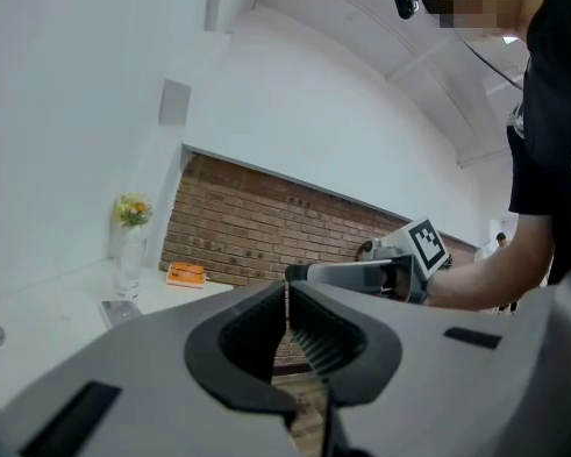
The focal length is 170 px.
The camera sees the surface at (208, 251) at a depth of 39.1 inches.
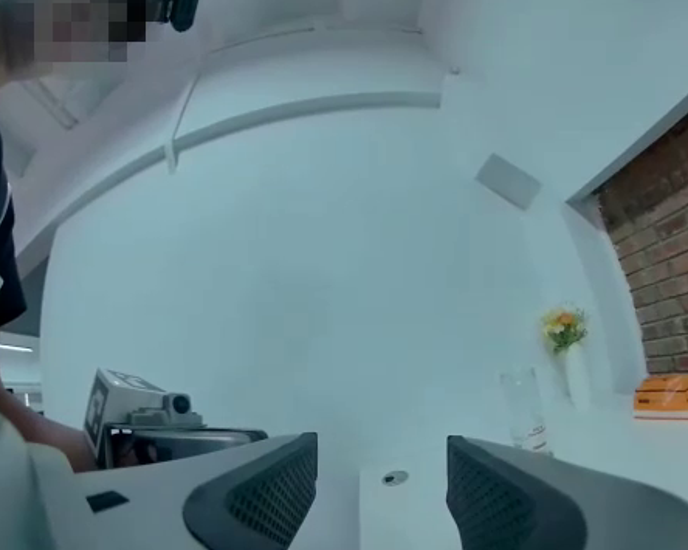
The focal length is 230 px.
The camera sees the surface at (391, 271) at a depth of 27.3 inches.
